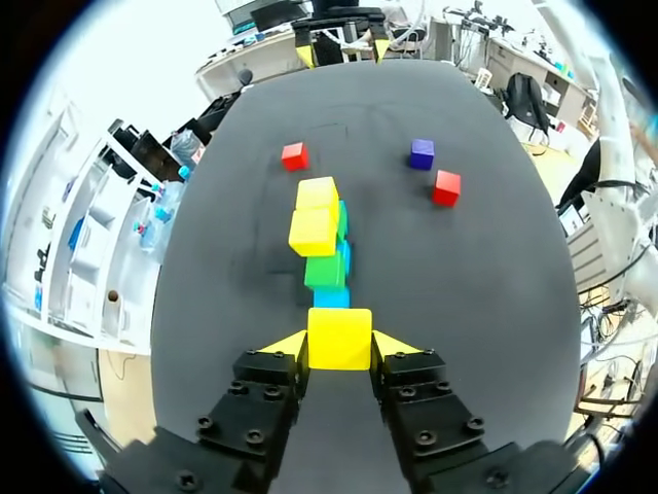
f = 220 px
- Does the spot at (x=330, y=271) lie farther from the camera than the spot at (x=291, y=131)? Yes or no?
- No.
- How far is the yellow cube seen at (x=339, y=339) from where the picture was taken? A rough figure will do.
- 109 mm.
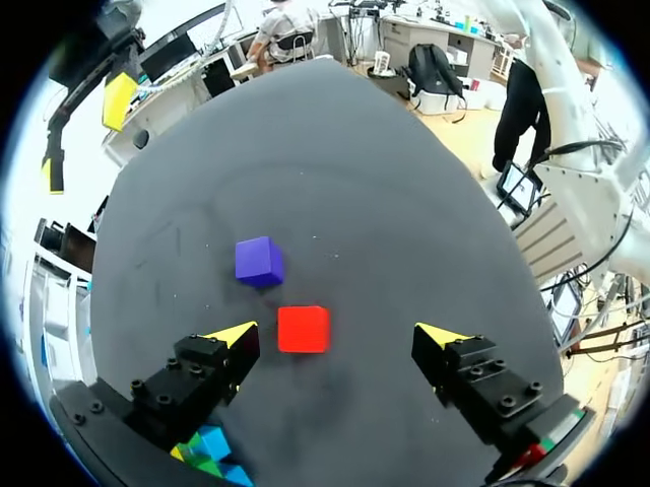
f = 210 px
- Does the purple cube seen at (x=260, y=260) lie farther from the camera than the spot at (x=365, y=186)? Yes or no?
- No.
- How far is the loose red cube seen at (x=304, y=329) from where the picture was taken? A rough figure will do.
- 130 mm.
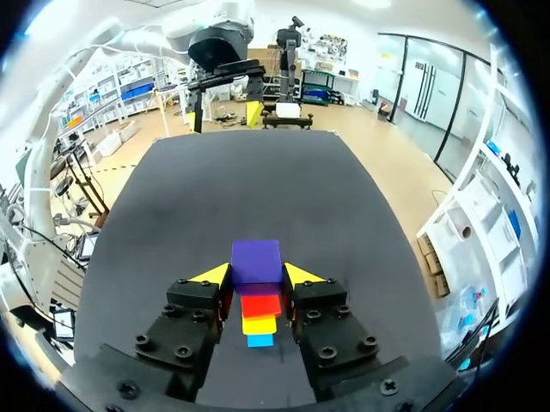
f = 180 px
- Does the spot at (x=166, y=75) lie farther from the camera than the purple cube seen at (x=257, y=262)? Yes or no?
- Yes.
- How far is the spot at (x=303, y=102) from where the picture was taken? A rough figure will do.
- 3355 mm.
